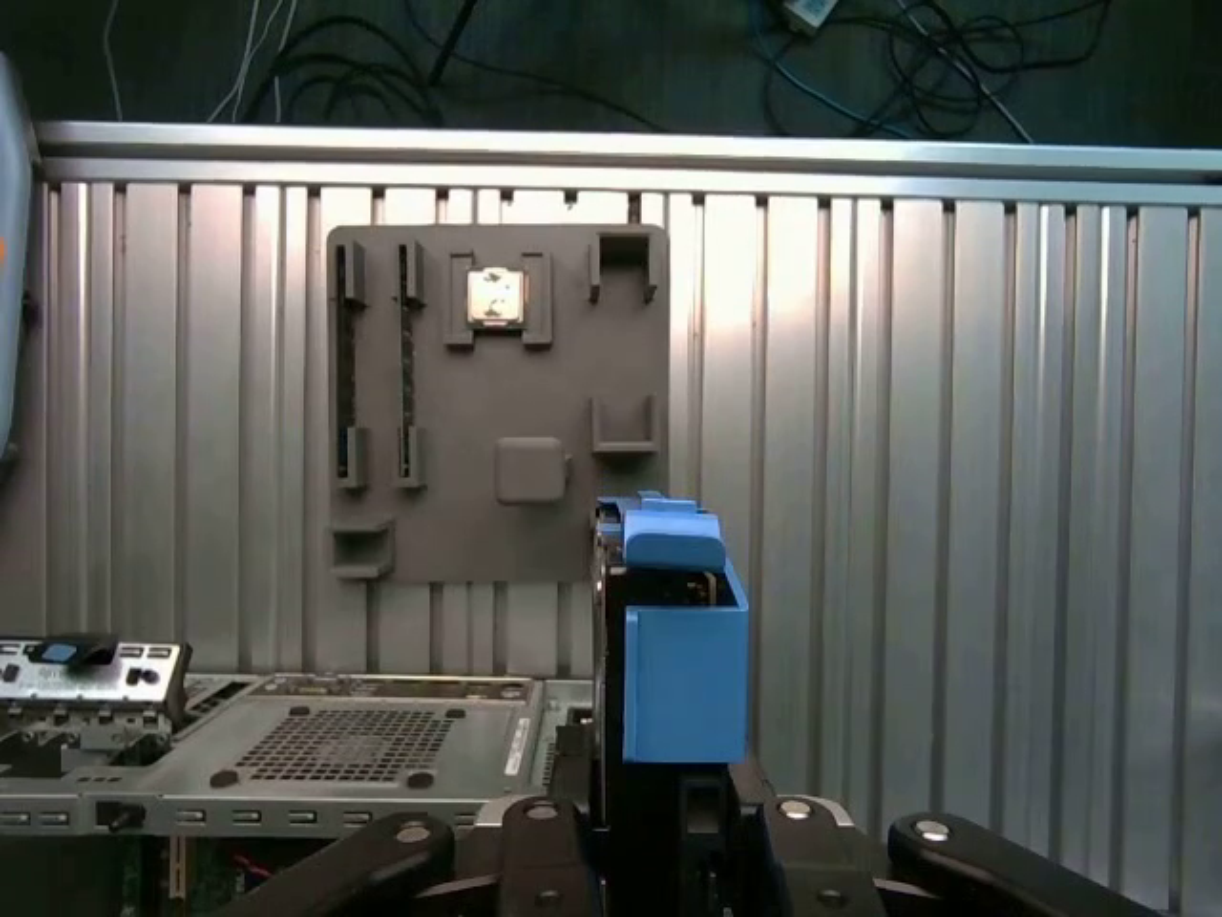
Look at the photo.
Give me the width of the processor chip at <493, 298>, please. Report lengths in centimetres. 3.3 cm
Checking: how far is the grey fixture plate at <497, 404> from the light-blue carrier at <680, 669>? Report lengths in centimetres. 36.5 cm
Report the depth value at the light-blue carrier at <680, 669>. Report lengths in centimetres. 11.3 cm
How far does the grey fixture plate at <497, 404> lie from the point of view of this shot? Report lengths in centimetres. 46.2 cm
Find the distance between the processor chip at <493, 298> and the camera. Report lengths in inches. 17.7 in
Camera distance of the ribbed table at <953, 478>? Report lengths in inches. 18.8 in
